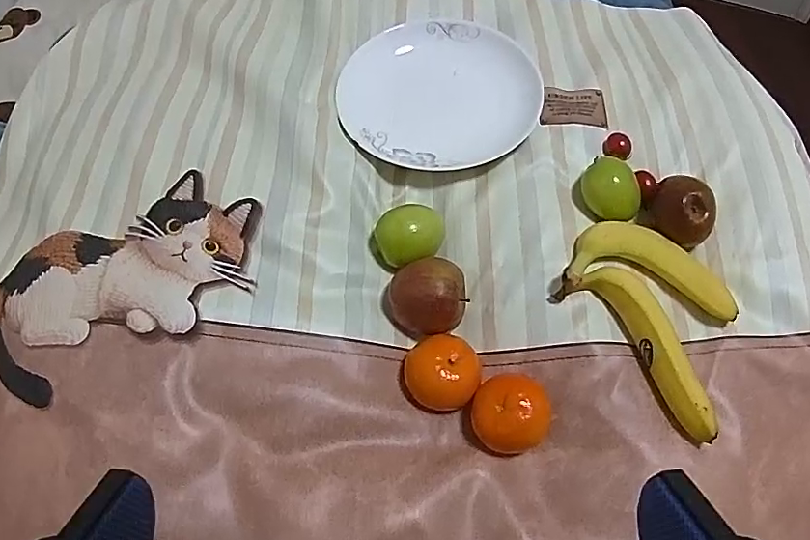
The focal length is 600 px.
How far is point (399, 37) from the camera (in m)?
0.567
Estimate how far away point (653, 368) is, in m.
0.408
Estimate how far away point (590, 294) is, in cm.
45.8
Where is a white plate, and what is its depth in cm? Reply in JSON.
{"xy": [434, 96], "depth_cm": 55.3}
